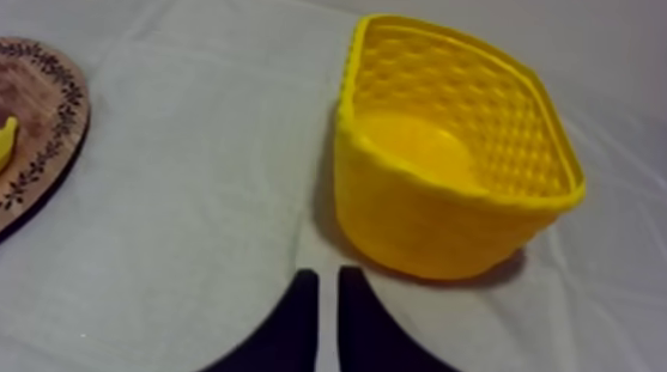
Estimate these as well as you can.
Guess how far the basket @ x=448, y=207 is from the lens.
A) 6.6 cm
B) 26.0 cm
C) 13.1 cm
B
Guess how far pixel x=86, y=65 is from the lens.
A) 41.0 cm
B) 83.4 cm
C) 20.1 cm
A
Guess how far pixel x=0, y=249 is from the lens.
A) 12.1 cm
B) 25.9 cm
B
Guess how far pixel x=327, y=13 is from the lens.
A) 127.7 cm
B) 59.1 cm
B
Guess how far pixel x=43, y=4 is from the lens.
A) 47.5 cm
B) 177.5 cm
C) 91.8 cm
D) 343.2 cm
A
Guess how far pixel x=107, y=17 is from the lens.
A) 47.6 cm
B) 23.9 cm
A
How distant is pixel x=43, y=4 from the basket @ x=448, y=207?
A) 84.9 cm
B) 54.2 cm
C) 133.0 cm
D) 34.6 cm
B
